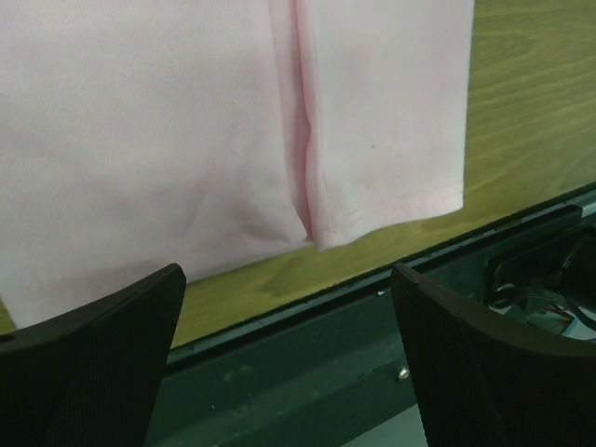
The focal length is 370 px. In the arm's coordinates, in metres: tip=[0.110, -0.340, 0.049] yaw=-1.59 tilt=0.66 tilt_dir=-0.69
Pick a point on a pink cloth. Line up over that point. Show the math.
Pink cloth: at (209, 137)
Spot straight below the gripper: (254, 239)
Offset right in the image ≈ -0.018 m
Offset up in the image ≈ 0.052 m
Image right, in the arm's axes = (cos(yaw), sin(yaw)) = (cos(-1.59), sin(-1.59)) = (-0.019, -1.000)
Image up, in the arm's axes = (-sin(yaw), cos(yaw)) = (1.000, -0.019)
Move = offset right × image right + offset up × image up = -0.018 × (-0.019, -1.000) + 0.052 × (1.000, -0.019) = (0.052, 0.017) m
Goal = tip + move = (0.110, -0.340) + (0.052, 0.017) = (0.162, -0.323) m
Distance to move = √(0.052² + 0.017²) = 0.055 m
Already lined up (within 0.02 m)? 0.055 ≥ 0.02, so no
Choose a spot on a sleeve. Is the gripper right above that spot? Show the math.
Sleeve: at (386, 62)
Spot straight below the gripper: (254, 239)
Offset right in the image ≈ 0.070 m
Offset up in the image ≈ 0.082 m
Image right, in the arm's axes = (cos(yaw), sin(yaw)) = (cos(-1.59), sin(-1.59)) = (-0.019, -1.000)
Image up, in the arm's axes = (-sin(yaw), cos(yaw)) = (1.000, -0.019)
Move = offset right × image right + offset up × image up = 0.070 × (-0.019, -1.000) + 0.082 × (1.000, -0.019) = (0.081, -0.072) m
Goal = tip + move = (0.110, -0.340) + (0.081, -0.072) = (0.191, -0.412) m
Distance to move = √(0.081² + (-0.072)²) = 0.108 m
Lined up (within 0.02 m)? 0.108 ≥ 0.02, so no
